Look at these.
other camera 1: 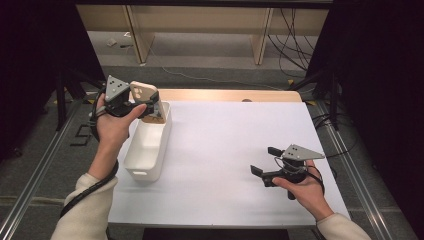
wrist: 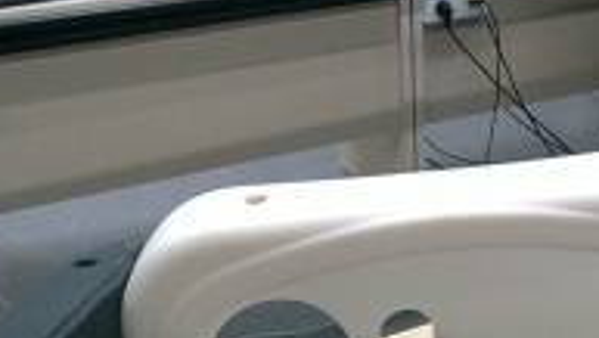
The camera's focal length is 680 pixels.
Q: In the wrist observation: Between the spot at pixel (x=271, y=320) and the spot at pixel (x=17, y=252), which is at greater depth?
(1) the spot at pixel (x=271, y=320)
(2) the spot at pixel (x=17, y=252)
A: 2
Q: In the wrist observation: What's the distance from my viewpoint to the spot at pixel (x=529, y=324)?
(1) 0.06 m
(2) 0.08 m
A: 2
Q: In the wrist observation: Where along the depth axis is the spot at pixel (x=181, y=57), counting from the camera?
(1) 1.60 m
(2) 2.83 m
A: 1
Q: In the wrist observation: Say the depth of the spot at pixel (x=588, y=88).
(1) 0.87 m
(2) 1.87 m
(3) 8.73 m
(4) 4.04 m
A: 2
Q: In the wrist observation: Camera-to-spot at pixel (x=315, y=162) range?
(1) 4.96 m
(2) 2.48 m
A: 2
